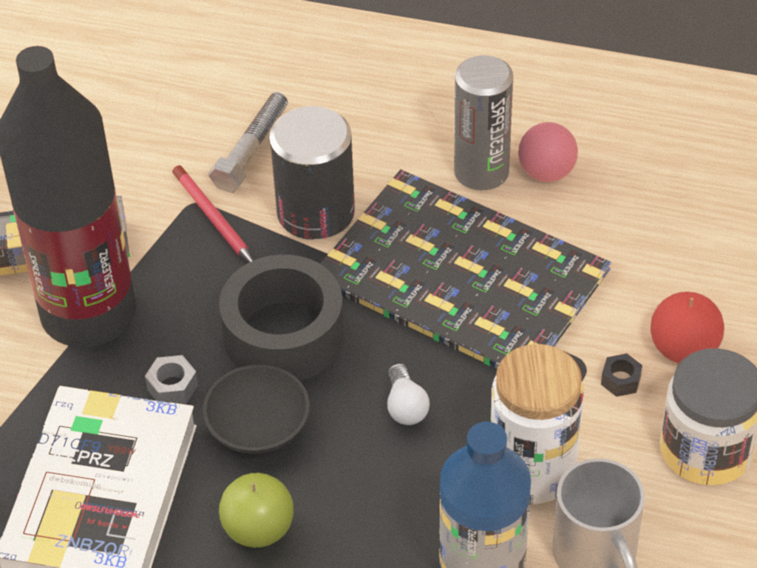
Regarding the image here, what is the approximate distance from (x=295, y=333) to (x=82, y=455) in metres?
0.210

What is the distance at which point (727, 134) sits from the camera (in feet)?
6.227

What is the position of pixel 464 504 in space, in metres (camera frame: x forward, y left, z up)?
(1.468, -0.065, -0.167)

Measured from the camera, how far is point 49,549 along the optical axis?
1.571 m

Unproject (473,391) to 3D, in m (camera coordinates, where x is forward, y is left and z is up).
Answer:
(1.701, -0.083, -0.094)

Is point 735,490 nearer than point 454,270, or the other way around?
point 735,490

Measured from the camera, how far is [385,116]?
1924 millimetres

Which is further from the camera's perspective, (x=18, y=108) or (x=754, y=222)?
(x=754, y=222)

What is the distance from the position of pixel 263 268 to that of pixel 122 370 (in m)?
0.155

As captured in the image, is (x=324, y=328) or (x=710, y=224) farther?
(x=710, y=224)

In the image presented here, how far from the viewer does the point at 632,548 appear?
155.4cm

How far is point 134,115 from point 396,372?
43.3 centimetres

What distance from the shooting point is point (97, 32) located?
2.012 meters

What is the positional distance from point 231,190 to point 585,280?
0.351 meters

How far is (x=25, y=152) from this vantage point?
5.128ft

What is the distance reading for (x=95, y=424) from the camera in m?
1.652

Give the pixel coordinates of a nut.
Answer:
[621, 366]

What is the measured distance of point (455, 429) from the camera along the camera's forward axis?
1.676 m

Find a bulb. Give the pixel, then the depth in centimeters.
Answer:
(406,397), 165.5 centimeters
